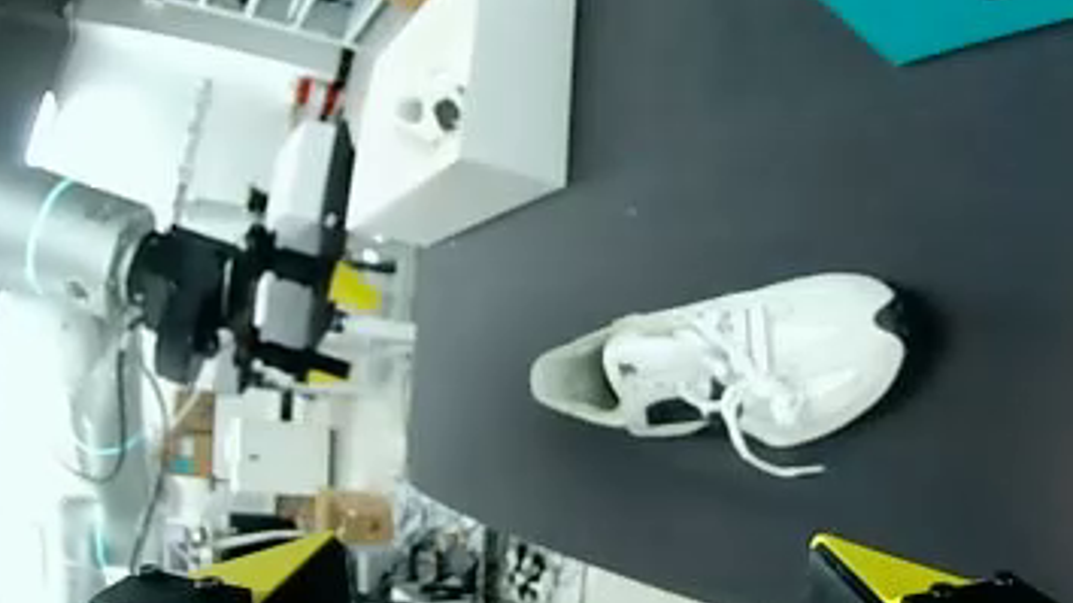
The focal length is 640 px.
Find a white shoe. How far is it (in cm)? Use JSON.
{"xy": [780, 362], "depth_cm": 38.8}
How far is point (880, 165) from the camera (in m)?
0.415
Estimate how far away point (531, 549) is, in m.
1.951
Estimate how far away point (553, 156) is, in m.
0.719
